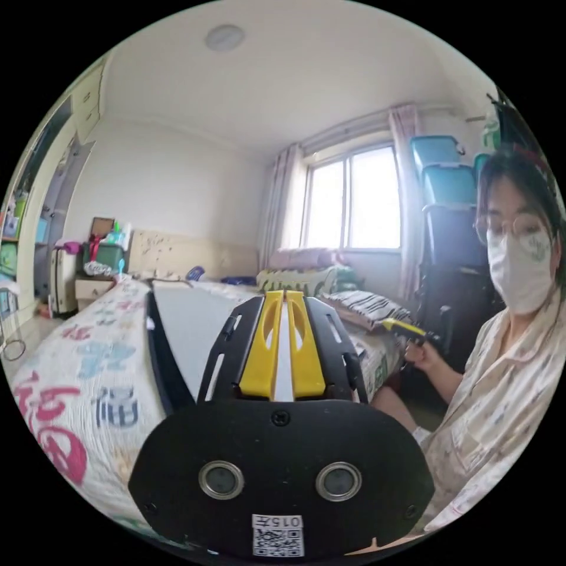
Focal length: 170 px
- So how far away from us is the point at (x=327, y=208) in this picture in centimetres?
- 286 cm
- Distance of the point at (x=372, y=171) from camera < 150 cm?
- no
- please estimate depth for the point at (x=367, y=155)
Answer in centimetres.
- 220 cm
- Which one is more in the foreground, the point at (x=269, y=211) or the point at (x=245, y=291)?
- the point at (x=245, y=291)
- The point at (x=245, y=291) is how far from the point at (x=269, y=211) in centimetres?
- 204 cm
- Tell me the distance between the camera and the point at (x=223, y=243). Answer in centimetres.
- 319 cm
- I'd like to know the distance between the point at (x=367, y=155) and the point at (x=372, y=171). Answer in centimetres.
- 43 cm
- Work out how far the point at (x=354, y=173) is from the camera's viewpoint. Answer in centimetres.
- 242 cm
